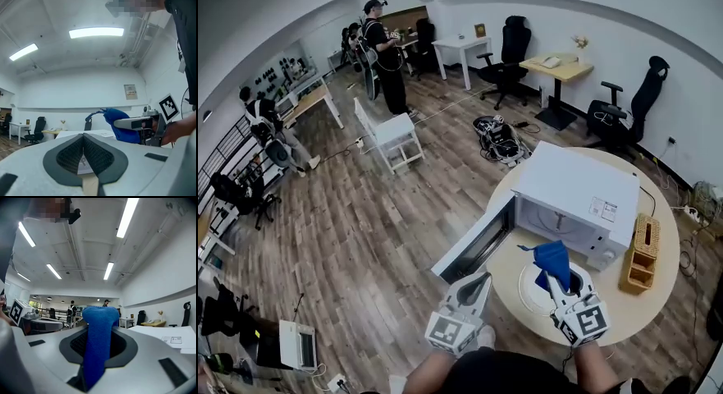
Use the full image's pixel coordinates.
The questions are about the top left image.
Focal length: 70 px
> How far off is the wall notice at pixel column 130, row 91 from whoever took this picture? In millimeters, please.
Depth: 2420 millimeters.
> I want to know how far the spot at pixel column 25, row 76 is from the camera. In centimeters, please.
About 219.1 centimeters from the camera.
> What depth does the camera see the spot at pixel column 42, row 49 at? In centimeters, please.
Depth: 159.9 centimeters.
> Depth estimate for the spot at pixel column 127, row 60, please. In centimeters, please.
About 238.3 centimeters.
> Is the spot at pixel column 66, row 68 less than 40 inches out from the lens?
no
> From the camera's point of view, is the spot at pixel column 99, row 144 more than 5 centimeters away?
yes
